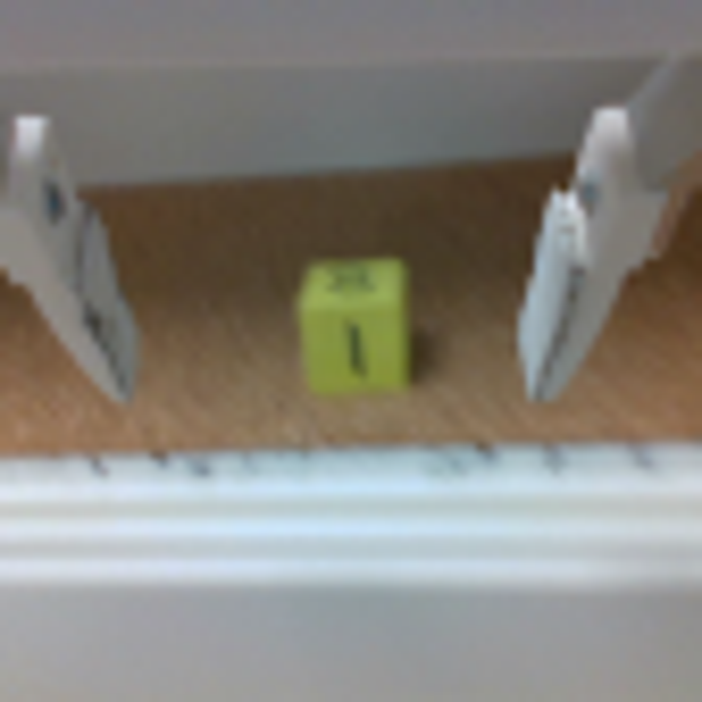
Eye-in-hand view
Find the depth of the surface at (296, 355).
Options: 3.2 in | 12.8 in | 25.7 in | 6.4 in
12.8 in
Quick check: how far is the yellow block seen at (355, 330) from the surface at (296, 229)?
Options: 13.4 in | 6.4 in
6.4 in
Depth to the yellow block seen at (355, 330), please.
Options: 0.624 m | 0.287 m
0.287 m
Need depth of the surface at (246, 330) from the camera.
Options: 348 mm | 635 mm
348 mm
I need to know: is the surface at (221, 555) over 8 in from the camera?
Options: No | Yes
Yes
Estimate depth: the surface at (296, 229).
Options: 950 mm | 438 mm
438 mm
